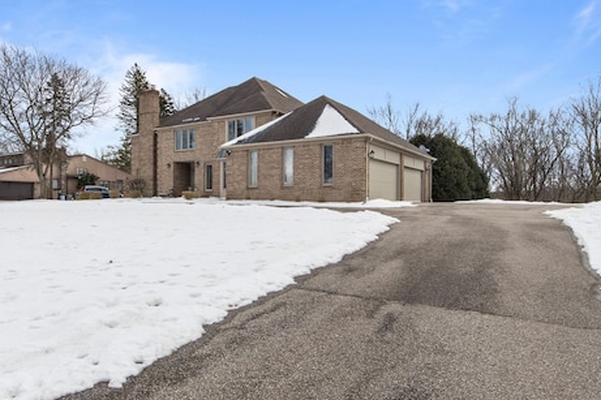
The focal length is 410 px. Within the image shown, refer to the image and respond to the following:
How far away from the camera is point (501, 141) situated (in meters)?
40.5

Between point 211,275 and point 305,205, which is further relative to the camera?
point 305,205

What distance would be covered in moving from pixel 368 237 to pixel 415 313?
4.66 m

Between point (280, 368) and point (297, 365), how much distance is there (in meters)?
0.14

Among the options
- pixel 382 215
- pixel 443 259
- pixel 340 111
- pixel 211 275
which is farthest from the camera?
pixel 340 111

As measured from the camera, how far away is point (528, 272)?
6586mm

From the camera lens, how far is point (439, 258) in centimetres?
747

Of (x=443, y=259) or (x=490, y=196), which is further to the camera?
(x=490, y=196)

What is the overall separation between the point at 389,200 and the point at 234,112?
37.4 ft

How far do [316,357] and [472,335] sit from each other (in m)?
1.64

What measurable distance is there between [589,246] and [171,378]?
27.7 ft

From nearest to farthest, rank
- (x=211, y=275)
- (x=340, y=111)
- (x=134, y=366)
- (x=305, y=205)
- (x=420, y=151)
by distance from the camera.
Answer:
(x=134, y=366), (x=211, y=275), (x=305, y=205), (x=340, y=111), (x=420, y=151)

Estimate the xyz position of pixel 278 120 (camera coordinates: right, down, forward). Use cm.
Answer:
(-132, -453, 2349)

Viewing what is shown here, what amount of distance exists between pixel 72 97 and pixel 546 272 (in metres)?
30.2

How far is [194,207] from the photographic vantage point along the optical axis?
1534 centimetres

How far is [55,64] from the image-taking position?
2738 centimetres

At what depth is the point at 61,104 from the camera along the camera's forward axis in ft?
90.1

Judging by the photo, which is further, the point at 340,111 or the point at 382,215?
the point at 340,111

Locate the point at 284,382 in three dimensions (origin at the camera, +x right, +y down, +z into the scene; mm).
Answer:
(-122, 1346, 3021)

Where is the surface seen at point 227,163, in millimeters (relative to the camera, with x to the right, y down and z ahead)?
(-4097, -2031, 22618)

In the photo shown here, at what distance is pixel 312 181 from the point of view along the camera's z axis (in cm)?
1999

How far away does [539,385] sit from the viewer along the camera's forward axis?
10.3 ft

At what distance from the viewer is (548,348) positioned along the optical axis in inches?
152
